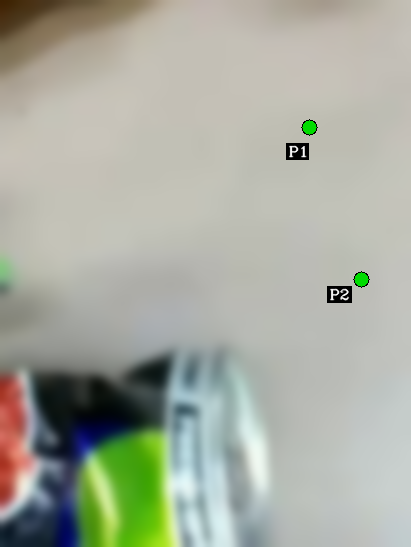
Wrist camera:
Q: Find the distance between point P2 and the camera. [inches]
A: Looking through the camera, point P2 is about 7.0 inches away.
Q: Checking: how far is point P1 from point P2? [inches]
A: The direct distance between point P1 and point P2 works out to 1.8 inches.
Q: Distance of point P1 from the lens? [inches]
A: Point P1 sits 7.5 inches from the camera.
